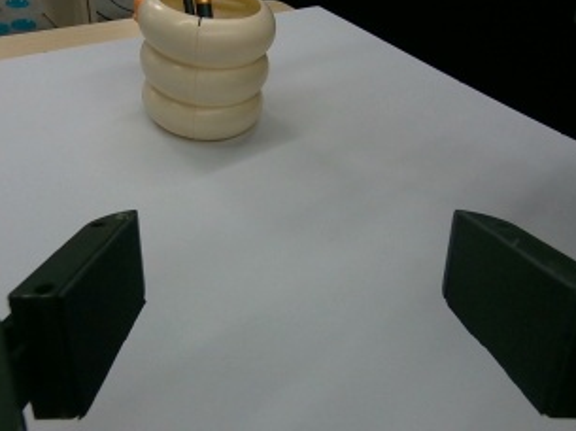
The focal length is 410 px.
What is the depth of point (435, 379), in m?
0.22
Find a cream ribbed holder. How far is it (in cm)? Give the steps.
Position in the image: (203, 53)
Endpoints: (142, 60), (267, 60)
Apparent size = 267 − 142 = 125 px
Real size ≈ 9.5 cm
Distance = focal length × real size / apparent size = 410 × 9.5 / 125 = 31.2 cm
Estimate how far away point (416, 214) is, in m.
0.32
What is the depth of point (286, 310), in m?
0.24
